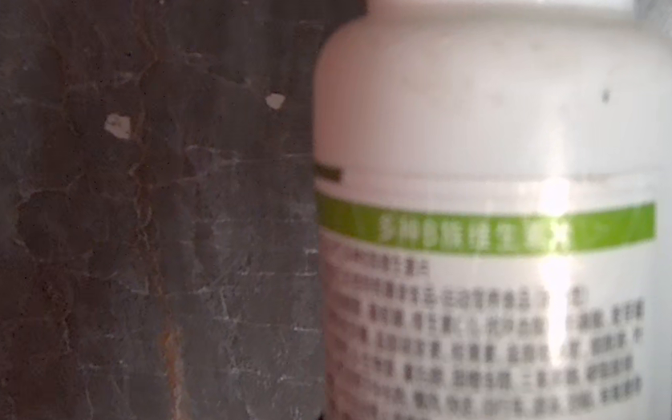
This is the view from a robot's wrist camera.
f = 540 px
Between the surface at 589,376 and the surface at 137,61, the one that comes first in depth is the surface at 589,376.
The z-distance from the camera to the surface at 456,358 is 5.8 cm.
Of the surface at 165,145 and the surface at 242,342, the more remote from the camera is the surface at 242,342.
Along the camera's viewing axis, the surface at 136,264 is 18.8 cm out.
